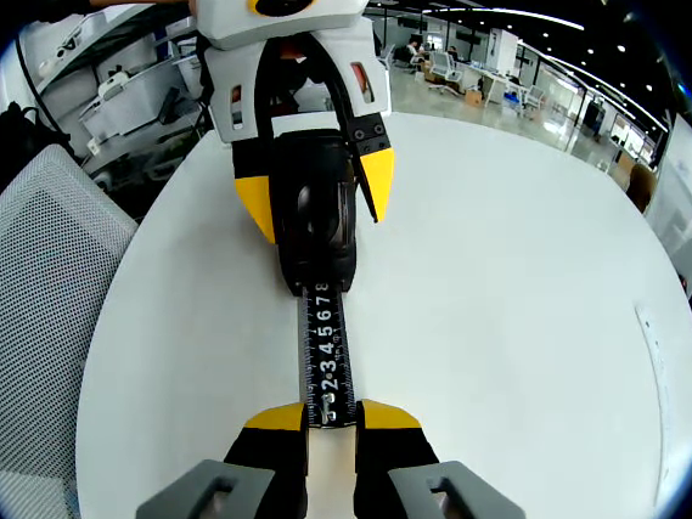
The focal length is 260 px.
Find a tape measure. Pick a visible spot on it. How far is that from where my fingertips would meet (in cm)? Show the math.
Where the fingertips would meet: pixel (340, 393), depth ~ 12.5 cm
Tape measure: pixel (328, 394), depth ~ 11.1 cm
Ahead = object depth - fingertip depth = 11.1 - 12.5 = -1.4 cm
Right of the fingertips ~ -0.6 cm
Down from the fingertips ~ -0.7 cm
Total distance = sqrt(ahead**2 + right**2 + down**2) = sqrt((-1.4)**2 + (-0.6)**2 + (-0.7)**2) = 1.7 cm
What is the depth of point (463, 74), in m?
2.810
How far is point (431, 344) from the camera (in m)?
0.145
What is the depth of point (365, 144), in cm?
13.3
